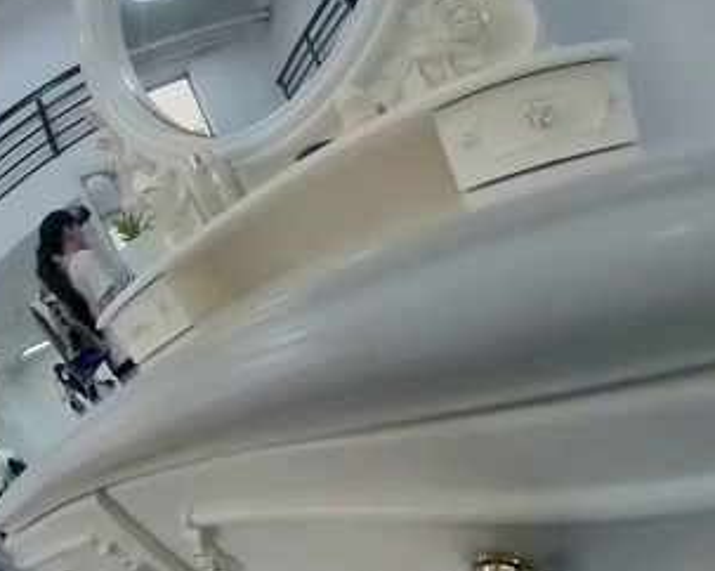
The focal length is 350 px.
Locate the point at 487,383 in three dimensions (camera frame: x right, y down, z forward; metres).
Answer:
(0.024, 0.018, 0.062)

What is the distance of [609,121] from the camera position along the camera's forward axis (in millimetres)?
260

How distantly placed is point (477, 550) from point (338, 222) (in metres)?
0.394

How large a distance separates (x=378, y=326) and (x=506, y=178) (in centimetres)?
29.7

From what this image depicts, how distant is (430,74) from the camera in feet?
1.346

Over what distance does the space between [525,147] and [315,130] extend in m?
0.273

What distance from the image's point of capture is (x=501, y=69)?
273mm

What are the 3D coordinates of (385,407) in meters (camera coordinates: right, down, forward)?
(0.005, 0.025, 0.072)

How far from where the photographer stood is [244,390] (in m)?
0.089

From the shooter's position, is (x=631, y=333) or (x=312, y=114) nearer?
(x=631, y=333)

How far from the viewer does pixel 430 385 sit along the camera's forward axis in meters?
0.067

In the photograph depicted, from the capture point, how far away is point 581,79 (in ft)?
0.836

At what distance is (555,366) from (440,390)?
0.023 m

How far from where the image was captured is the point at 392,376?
74 mm

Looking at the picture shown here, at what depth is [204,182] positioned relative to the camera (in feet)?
1.575

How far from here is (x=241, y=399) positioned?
90 mm

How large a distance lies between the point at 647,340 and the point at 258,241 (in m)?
0.458

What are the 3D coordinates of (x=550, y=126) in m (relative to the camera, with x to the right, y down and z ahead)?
(0.149, -0.144, 0.274)
